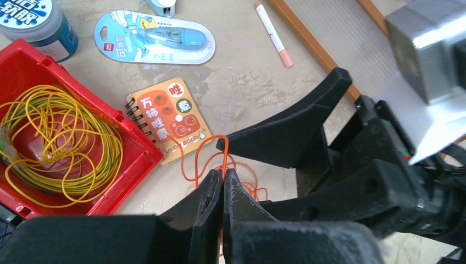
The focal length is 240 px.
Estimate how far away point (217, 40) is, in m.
0.377
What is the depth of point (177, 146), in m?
0.319
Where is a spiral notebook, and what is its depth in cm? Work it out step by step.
Pixel: (162, 109)
Edge pixels: (149, 86), (185, 153)
Apparent span = √((185 − 149)² + (153 − 86)²) = 76 px
Actual span ≈ 10.4 cm
Depth = focal length × actual span / apparent span = 240 × 10.4 / 76 = 32.8 cm
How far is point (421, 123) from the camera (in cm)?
11.8
